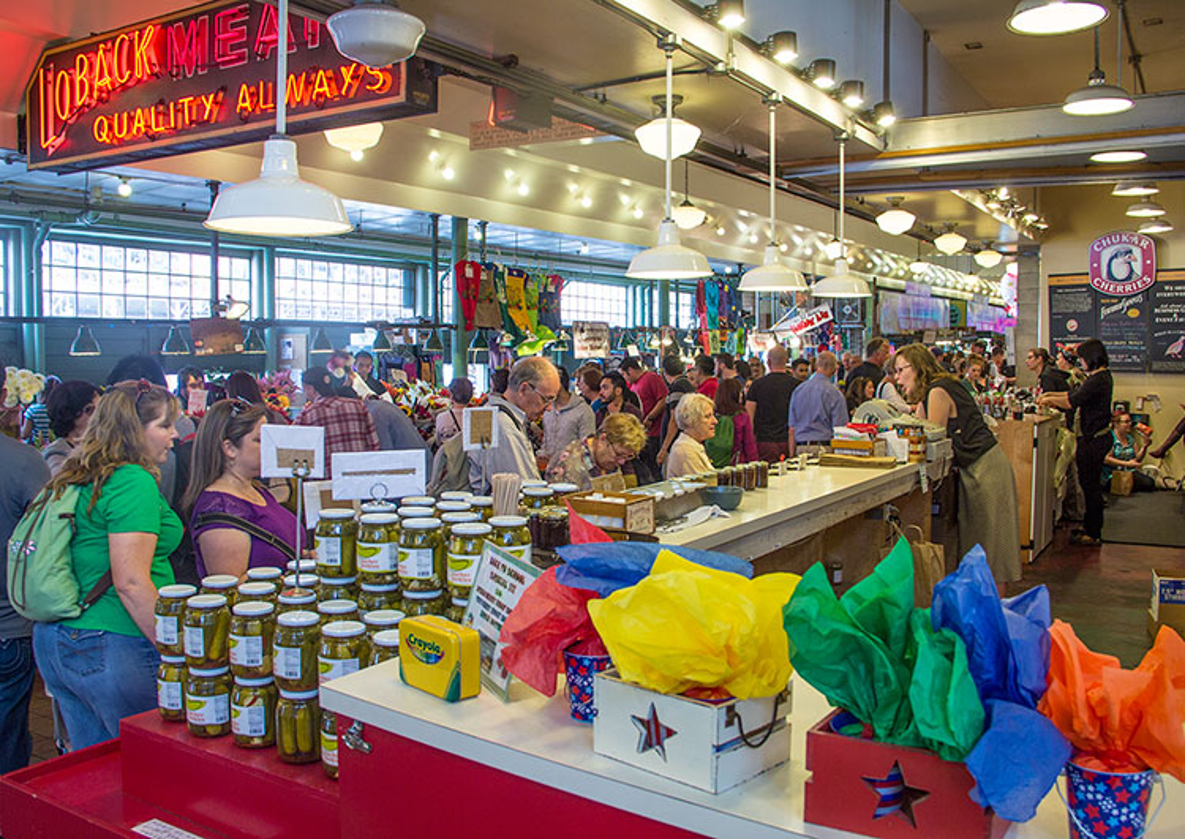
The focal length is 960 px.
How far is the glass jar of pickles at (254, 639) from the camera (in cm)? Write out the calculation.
Endpoints: (253, 600), (249, 678)
True size ≈ 17.9 cm
Apparent size = √((253 − 249)² + (678 − 600)²) = 78 px
Distance from the camera = focal length × true size / apparent size = 960 × 17.9 / 78 = 220.3 cm
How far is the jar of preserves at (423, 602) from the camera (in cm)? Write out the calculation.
Endpoints: (401, 602), (444, 602)
True size ≈ 10.2 cm
Apparent size = 444 − 401 = 43 px
Distance from the camera = focal length × true size / apparent size = 960 × 10.2 / 43 = 227.7 cm
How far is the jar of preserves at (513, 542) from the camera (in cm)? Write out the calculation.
Endpoints: (519, 515), (519, 559)
True size ≈ 10.4 cm
Apparent size = 559 − 515 = 44 px
Distance from the camera = focal length × true size / apparent size = 960 × 10.4 / 44 = 226.9 cm
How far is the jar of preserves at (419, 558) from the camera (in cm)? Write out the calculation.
Endpoints: (421, 517), (421, 591)
True size ≈ 17.4 cm
Apparent size = 591 − 517 = 74 px
Distance from the camera = focal length × true size / apparent size = 960 × 17.4 / 74 = 225.7 cm
